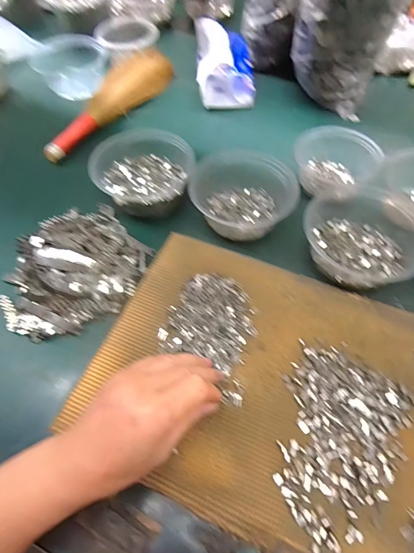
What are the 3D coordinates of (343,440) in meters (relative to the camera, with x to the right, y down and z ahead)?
(0.125, 0.149, 0.300)

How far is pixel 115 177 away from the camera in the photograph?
0.461m

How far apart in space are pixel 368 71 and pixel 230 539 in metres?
0.694

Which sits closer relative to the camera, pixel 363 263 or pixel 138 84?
pixel 363 263

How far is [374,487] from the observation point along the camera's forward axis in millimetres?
281

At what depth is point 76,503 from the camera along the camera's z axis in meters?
0.230

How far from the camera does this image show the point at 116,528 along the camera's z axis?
0.275 m

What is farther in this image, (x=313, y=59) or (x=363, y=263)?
(x=313, y=59)

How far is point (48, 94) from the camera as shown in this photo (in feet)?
2.020

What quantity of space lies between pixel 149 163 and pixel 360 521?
1.571 feet

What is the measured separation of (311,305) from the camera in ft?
1.231

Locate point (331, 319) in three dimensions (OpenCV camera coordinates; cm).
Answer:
(13.9, 4.8, 36.7)

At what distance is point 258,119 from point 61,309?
1.607ft

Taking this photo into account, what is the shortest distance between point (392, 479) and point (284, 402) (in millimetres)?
106

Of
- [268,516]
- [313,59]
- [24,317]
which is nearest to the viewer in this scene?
[268,516]

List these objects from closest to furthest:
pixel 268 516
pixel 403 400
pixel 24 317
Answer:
pixel 268 516
pixel 403 400
pixel 24 317

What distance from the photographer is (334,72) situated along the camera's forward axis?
1.793 ft

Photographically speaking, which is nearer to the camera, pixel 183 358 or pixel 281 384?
pixel 183 358

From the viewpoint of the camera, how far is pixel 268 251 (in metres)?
0.433

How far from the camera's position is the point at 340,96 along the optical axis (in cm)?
56.5

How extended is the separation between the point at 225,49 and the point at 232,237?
0.365 meters

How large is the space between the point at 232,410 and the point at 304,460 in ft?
0.247

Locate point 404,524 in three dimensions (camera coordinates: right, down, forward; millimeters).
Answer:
(161, 202, 268)
